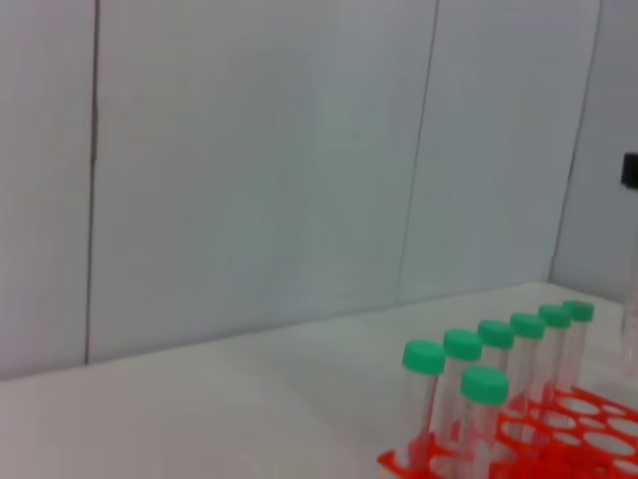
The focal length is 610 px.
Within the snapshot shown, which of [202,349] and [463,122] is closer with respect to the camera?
[202,349]

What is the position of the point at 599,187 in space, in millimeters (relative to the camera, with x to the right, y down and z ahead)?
(436, -84, 932)

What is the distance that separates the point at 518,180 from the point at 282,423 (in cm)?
56.7

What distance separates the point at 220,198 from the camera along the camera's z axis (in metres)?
0.560

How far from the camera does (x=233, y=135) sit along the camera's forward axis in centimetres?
55.1

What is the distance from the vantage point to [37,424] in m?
0.413

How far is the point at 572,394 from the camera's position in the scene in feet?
1.428

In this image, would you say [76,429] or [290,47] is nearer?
[76,429]

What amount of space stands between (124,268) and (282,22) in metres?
0.262

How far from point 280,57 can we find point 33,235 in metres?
0.264

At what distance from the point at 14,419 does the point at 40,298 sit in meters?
0.101

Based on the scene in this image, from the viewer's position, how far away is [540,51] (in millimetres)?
819

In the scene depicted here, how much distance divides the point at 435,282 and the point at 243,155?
0.360m

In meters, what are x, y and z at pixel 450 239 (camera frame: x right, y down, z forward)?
(0.182, -0.003, 0.803)

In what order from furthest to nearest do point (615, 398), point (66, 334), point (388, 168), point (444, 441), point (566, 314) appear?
point (388, 168) → point (615, 398) → point (66, 334) → point (566, 314) → point (444, 441)

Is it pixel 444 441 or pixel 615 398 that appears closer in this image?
pixel 444 441

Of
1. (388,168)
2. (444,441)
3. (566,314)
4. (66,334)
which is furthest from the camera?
(388,168)

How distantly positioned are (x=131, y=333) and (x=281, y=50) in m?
0.290

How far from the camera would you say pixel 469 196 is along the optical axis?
804 mm

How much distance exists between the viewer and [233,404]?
47.1 centimetres

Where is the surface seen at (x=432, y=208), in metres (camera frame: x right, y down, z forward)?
(0.150, -0.043, 0.761)

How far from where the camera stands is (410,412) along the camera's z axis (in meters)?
0.311

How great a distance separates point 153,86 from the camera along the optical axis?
49.4 centimetres
